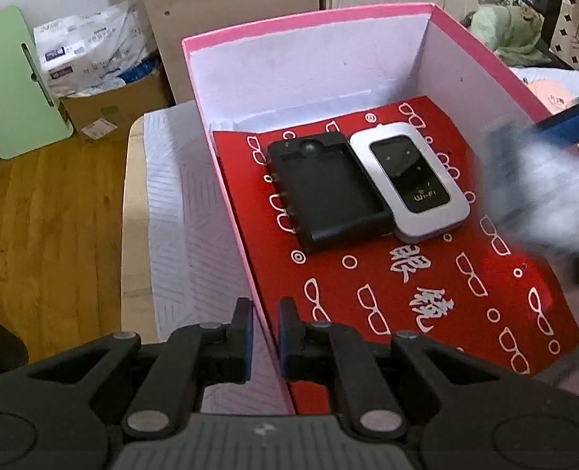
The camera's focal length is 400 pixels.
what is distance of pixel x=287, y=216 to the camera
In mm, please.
About 259 millimetres
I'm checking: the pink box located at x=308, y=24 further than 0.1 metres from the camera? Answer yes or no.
Yes
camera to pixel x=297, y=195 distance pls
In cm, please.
About 25.7 centimetres
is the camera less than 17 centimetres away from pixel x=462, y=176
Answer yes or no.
No
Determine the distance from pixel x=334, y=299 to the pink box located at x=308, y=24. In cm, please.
About 18.9 centimetres
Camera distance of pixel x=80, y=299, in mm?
About 982 millimetres
